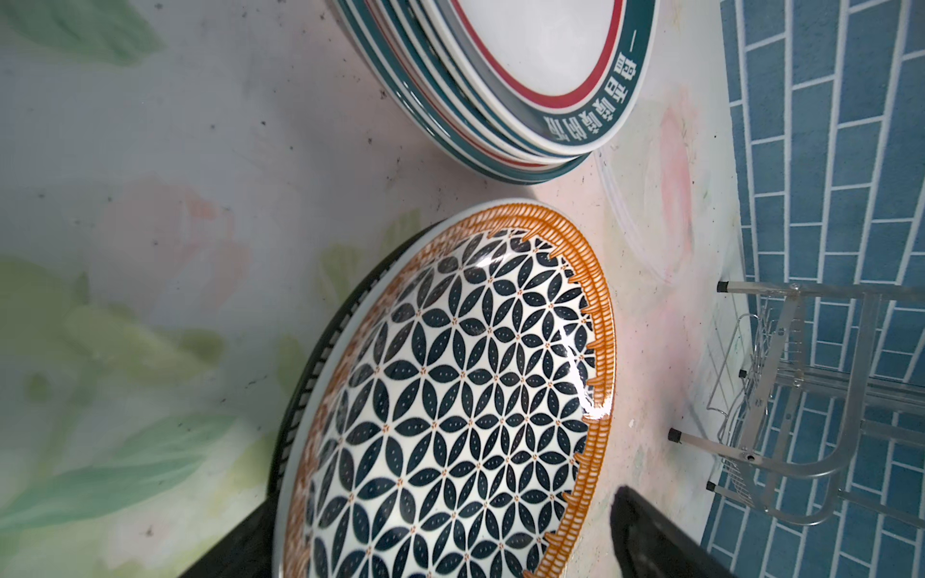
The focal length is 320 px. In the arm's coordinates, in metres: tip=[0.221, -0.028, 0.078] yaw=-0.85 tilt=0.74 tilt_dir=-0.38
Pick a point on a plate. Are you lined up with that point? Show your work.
Plate: pixel (448, 470)
Spot straight below the gripper: (377, 426)
Gap right in the image ≈ 0.039 m
Gap up in the image ≈ -0.037 m
Image right, in the arm's axes = (cos(yaw), sin(yaw)) = (cos(-0.85), sin(-0.85)) = (0.660, -0.751)
Image up, in the arm's axes = (-sin(yaw), cos(yaw)) = (0.751, 0.660)
Move = gap right × image right + gap up × image up = 0.039 × (0.660, -0.751) + (-0.037) × (0.751, 0.660) = (-0.002, -0.054) m
Target = tip + move = (0.221, -0.028) + (-0.002, -0.054) = (0.219, -0.082) m
Distance to move = √((-0.002)² + (-0.054)²) = 0.054 m
Lined up (within 0.02 m)? 0.054 ≥ 0.02, so no
